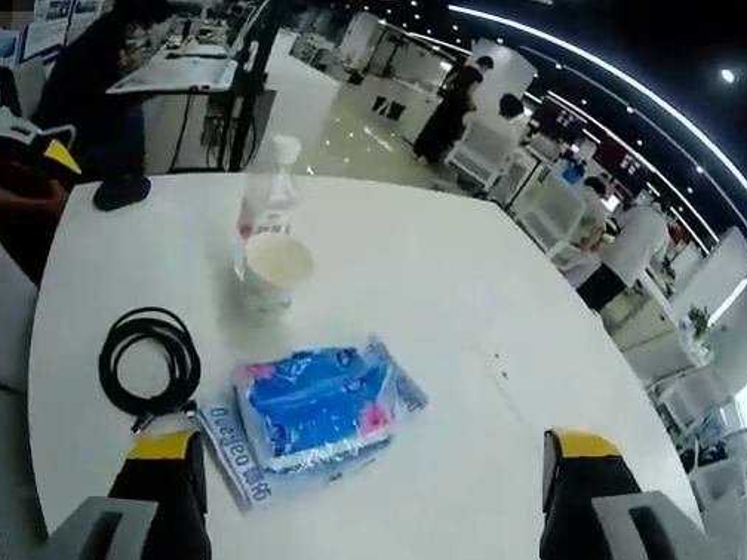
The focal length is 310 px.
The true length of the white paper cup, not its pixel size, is 9.0 cm.
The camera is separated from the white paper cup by 29.3 cm.
